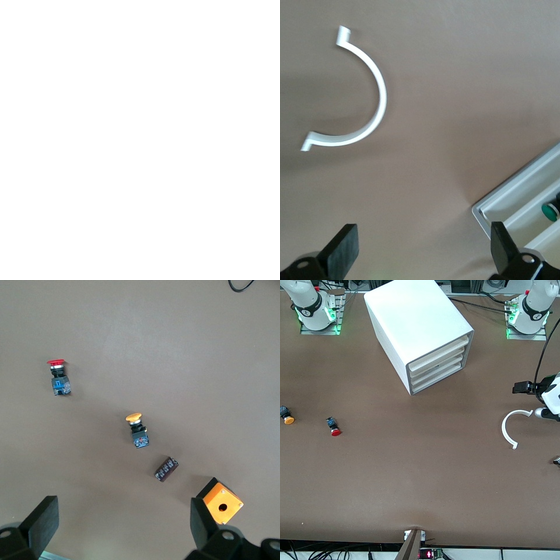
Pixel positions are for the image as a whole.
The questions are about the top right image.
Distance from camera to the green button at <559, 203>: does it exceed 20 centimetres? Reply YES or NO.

YES

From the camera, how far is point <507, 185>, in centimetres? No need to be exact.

I'd estimate 49 centimetres.

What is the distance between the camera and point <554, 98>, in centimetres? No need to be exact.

45 centimetres.

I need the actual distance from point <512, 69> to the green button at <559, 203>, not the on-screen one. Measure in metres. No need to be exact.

approx 0.28 metres

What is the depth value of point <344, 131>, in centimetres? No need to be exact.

39 centimetres from the camera.

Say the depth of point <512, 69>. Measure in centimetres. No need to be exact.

41 centimetres from the camera.

